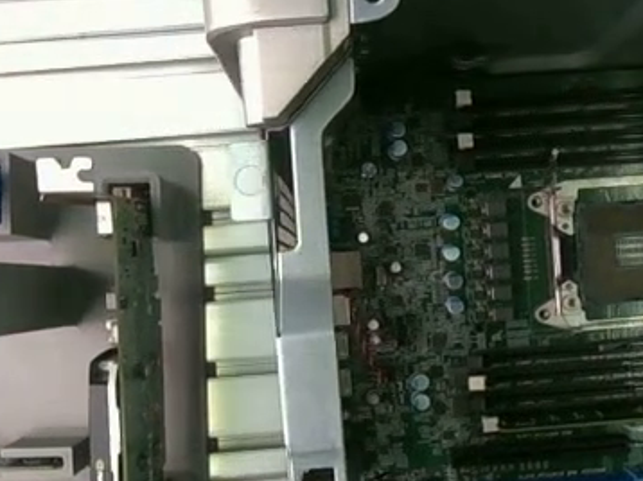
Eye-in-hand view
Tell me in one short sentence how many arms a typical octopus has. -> A typical octopus has eight arms.
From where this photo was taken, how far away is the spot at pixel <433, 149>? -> Roughly 0.347 m.
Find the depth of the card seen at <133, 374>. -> Roughly 0.301 m.
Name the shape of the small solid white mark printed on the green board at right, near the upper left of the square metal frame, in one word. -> Triangle
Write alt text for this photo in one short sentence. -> A view of a motherboard beside a metal frame and a circuit card in a grey plastic holder.
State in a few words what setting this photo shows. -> inside an open computer case
